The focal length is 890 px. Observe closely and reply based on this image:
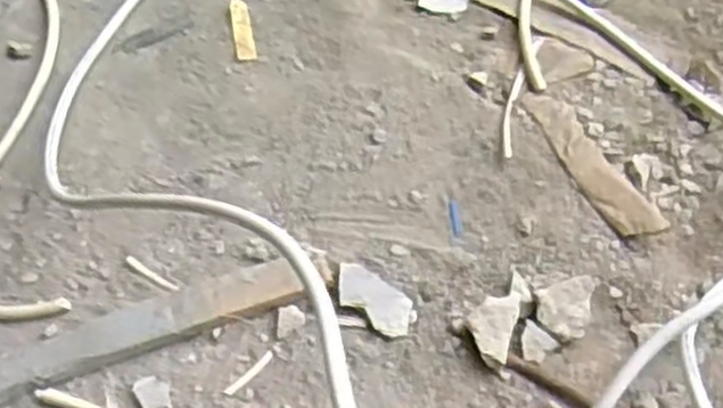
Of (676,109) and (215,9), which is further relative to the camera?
(215,9)

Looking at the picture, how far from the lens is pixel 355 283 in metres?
0.60

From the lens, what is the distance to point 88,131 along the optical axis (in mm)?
697

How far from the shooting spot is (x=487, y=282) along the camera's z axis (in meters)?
0.60

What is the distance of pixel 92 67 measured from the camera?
0.72 m

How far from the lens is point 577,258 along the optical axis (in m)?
0.61

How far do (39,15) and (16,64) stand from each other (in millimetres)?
55

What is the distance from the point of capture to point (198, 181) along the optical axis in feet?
2.19

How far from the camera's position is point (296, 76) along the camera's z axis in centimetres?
70.3

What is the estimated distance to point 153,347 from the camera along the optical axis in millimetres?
601

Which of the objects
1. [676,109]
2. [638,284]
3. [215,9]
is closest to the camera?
[638,284]

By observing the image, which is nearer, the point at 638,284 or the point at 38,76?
the point at 638,284

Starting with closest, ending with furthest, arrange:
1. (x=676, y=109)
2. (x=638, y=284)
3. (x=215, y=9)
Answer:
(x=638, y=284)
(x=676, y=109)
(x=215, y=9)

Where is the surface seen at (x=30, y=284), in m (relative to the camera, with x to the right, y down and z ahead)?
(-0.235, 0.057, 0.638)

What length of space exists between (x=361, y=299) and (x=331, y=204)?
3.28 inches

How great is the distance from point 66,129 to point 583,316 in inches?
16.09

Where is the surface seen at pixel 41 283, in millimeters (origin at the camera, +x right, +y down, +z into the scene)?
(-227, 56, 638)

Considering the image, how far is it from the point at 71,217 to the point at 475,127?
0.31 meters

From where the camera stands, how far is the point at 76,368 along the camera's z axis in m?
0.59

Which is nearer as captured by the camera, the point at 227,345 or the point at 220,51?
the point at 227,345

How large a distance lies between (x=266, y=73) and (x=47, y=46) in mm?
186

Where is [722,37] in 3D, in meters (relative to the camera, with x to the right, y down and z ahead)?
(0.300, -0.139, 0.727)

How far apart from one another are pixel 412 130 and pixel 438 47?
0.09 metres
